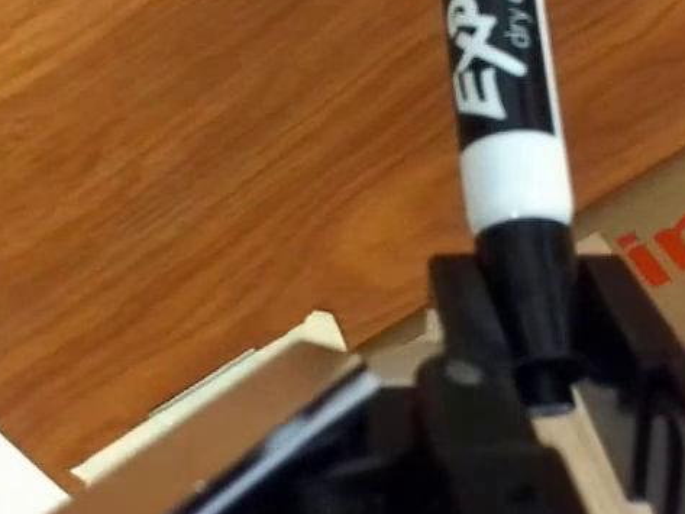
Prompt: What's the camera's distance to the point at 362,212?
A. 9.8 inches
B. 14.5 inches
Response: B.

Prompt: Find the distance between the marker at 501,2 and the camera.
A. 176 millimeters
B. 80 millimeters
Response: A.

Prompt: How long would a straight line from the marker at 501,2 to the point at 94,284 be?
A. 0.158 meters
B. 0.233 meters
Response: B.

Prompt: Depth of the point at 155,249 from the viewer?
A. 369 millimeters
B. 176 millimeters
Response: A.

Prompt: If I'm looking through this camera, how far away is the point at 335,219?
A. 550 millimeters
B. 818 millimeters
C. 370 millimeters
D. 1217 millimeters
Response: C.

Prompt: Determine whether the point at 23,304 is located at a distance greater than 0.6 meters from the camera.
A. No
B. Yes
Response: A.

